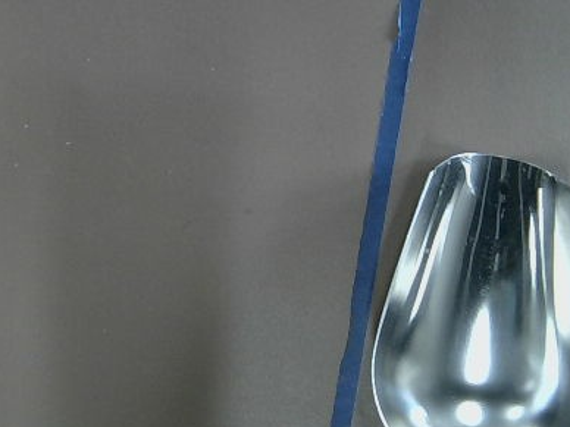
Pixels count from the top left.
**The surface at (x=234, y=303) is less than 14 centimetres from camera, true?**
nope

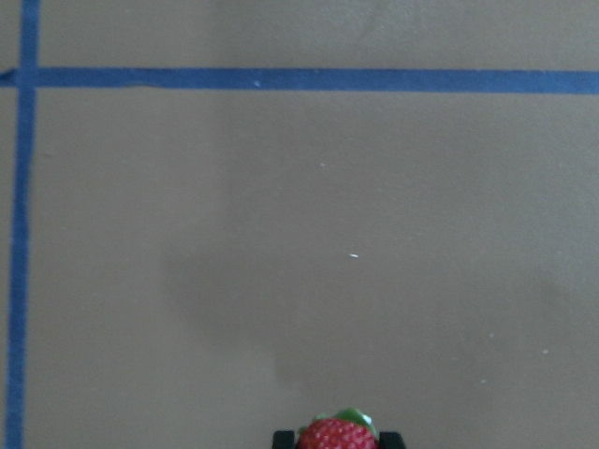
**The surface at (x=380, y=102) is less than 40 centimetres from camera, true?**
yep

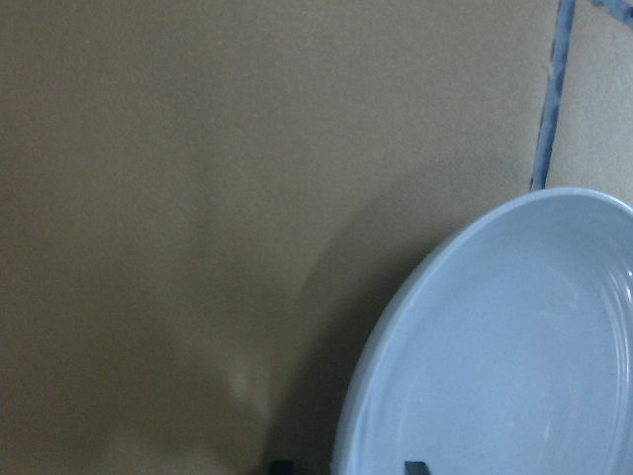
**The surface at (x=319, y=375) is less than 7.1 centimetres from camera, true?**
nope

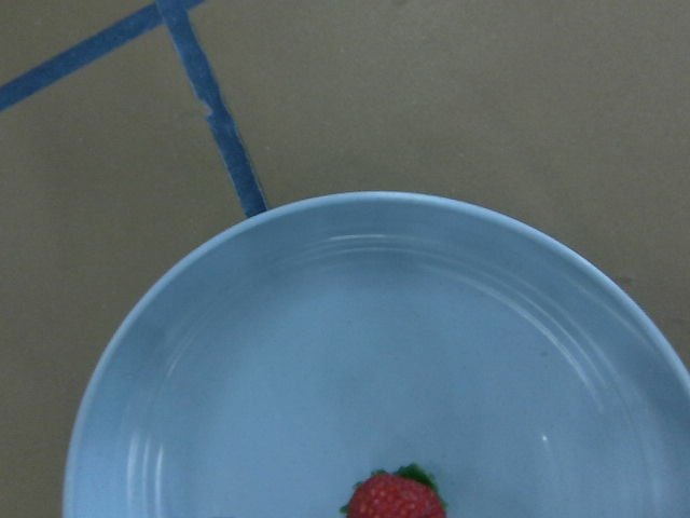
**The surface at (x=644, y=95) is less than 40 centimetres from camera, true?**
yep

